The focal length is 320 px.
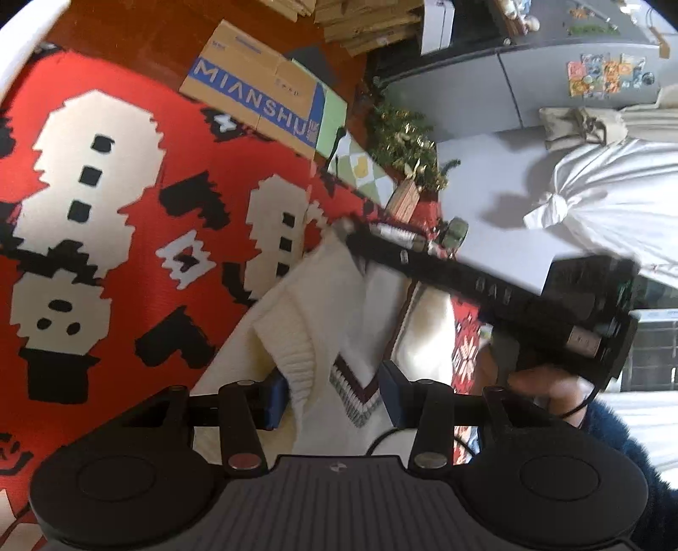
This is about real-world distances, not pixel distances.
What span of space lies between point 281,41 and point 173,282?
3.621ft

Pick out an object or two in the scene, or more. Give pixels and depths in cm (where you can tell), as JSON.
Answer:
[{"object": "red snowman-pattern blanket", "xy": [127, 254], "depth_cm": 11.7}, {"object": "small decorated tree", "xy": [403, 144], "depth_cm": 126.9}, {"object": "cream knit sweater", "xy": [335, 305]}]

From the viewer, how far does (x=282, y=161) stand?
193mm

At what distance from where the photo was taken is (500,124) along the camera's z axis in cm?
126.4

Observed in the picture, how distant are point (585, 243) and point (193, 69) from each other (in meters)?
1.535

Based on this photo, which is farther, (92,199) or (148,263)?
(148,263)

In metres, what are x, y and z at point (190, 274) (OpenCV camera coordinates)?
(-0.073, -0.011, 0.144)

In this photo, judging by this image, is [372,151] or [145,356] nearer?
[145,356]

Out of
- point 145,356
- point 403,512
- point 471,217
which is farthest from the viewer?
point 471,217

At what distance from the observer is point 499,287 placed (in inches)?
5.83

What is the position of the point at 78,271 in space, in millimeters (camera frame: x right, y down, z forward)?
(-108, -11, 98)

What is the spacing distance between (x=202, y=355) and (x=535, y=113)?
1.663 metres

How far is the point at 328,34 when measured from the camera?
0.990 meters

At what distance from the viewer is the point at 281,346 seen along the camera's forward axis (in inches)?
5.59

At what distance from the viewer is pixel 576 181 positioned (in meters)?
1.034

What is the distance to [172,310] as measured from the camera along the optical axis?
0.136 meters

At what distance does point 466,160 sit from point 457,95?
1.356 feet

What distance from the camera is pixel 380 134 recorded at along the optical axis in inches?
46.89
